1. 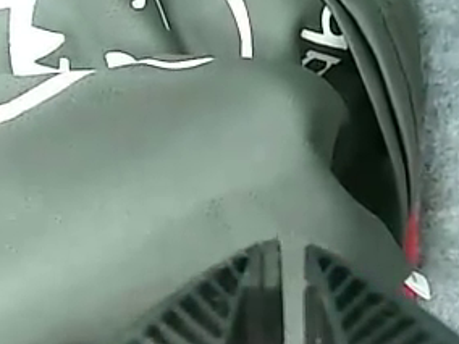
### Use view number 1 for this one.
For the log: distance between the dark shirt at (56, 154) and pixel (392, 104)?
3.8 inches

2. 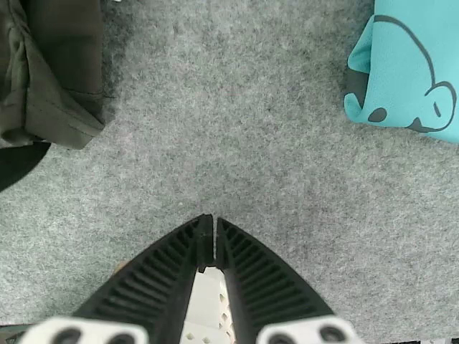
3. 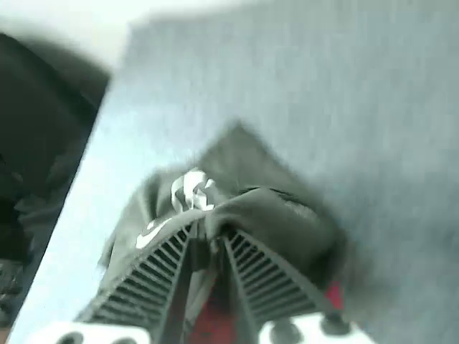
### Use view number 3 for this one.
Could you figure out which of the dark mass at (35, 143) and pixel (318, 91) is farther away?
The dark mass at (35, 143)

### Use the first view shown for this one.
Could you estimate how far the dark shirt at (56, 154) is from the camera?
7.2 inches

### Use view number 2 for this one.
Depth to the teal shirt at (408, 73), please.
6.7 inches

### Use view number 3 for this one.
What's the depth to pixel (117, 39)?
24.6 inches

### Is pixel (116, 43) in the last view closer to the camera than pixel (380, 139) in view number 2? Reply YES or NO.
NO

